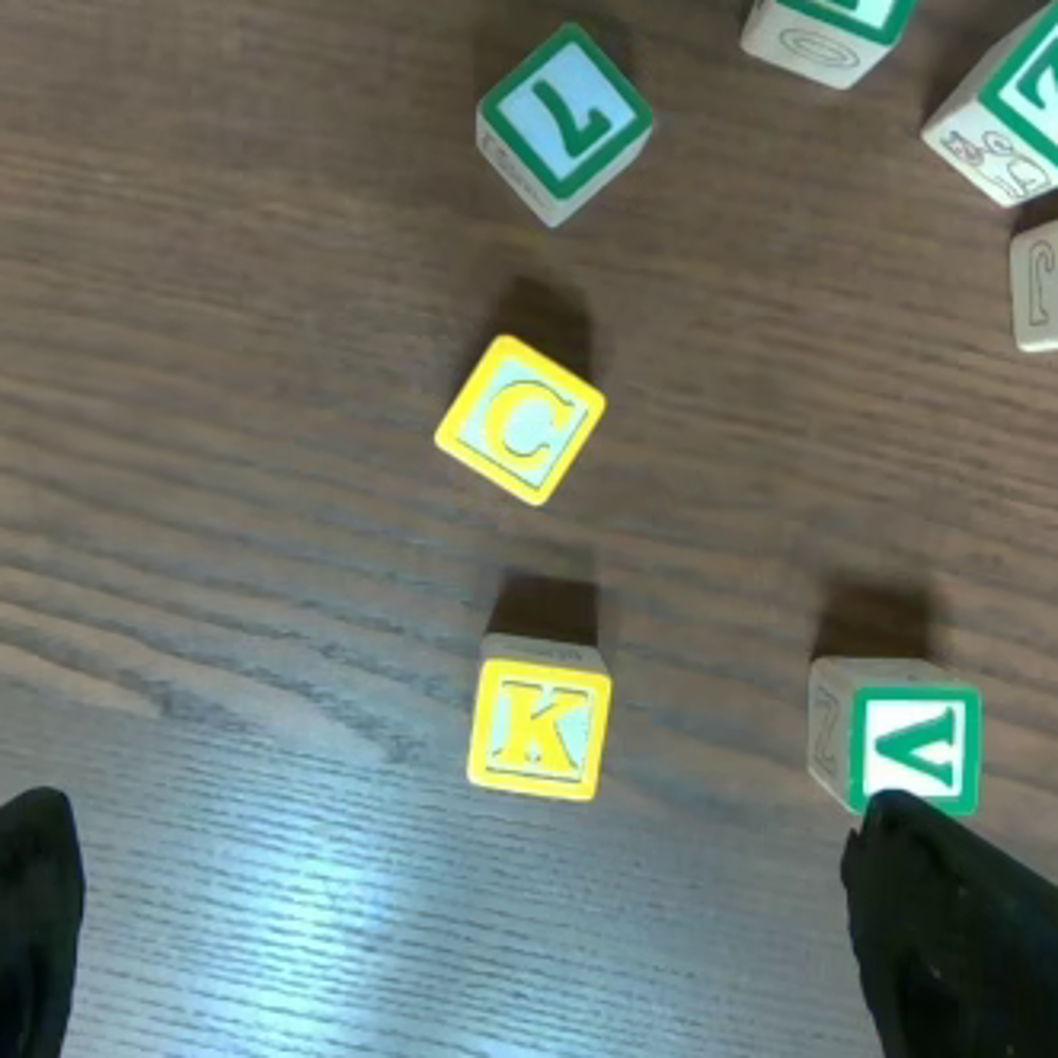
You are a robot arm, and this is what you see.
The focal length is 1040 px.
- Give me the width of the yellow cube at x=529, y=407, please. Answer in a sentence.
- The estimated width of the yellow cube at x=529, y=407 is 3.0 centimeters.
